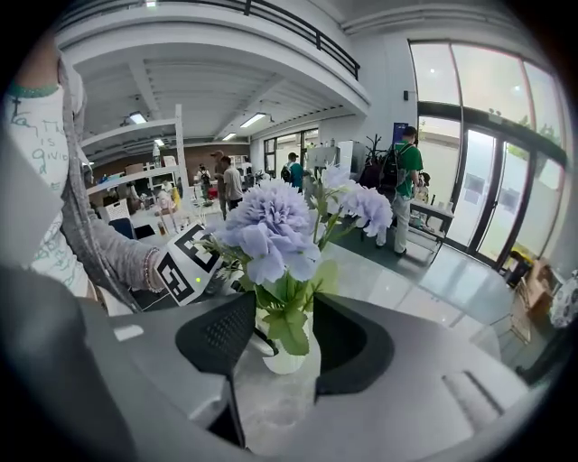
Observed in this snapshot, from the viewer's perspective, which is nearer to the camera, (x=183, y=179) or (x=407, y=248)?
(x=183, y=179)

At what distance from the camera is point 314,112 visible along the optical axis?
3.028 m

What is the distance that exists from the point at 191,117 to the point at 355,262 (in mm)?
4435

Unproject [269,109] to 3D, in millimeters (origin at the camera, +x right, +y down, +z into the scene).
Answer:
(-430, -2985, 2833)

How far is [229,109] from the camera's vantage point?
2571mm

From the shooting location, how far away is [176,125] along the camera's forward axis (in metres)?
0.798

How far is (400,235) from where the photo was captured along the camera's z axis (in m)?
1.585

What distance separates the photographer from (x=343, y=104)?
1.943 m

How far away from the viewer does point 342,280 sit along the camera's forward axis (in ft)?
1.489

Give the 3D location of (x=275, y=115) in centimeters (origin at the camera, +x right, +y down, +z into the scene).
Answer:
(-30.1, -318.6, 324.7)

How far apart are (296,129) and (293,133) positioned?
252 millimetres

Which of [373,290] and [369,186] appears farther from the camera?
[369,186]

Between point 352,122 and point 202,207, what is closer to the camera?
point 202,207

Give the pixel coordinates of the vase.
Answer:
[286,360]

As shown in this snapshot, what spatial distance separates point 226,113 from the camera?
274.1 centimetres

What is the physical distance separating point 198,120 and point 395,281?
4.817 m

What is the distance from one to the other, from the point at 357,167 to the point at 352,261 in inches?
112.84

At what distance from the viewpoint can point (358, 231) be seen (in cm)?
235.7
